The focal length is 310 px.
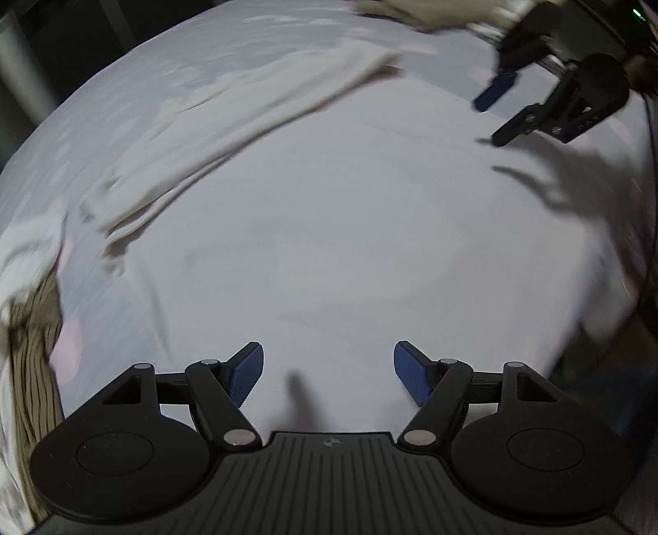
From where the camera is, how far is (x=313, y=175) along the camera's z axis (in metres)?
0.27

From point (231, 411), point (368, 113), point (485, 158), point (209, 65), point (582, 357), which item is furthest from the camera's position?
point (209, 65)

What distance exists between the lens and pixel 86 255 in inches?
11.05

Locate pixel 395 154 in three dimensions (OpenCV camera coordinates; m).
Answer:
(0.060, -0.114, 0.273)

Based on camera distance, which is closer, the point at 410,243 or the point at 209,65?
the point at 410,243

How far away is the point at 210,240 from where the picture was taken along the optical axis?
0.834ft

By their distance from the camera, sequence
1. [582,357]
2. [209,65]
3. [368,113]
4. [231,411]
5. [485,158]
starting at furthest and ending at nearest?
1. [209,65]
2. [368,113]
3. [485,158]
4. [582,357]
5. [231,411]

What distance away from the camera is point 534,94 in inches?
12.36

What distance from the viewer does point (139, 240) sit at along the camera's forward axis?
0.879 ft

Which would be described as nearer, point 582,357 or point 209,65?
point 582,357

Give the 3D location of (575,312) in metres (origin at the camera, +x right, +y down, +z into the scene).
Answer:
(0.185, 0.029, 0.179)

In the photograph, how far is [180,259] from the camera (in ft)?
0.82

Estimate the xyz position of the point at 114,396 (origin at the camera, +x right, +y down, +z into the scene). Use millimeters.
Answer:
(-65, 37, 69)

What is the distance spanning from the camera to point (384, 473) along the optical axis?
0.164 ft

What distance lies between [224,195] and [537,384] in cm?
28.5

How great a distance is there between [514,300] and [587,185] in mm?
180

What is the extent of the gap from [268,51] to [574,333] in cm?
64.4

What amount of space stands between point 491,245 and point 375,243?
0.301 ft

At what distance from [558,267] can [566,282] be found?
14mm

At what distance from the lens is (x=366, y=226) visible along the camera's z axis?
0.781 feet

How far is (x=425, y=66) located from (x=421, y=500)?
48.9 centimetres

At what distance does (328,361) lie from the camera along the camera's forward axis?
7.65 inches

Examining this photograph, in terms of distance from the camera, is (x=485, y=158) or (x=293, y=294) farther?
(x=485, y=158)
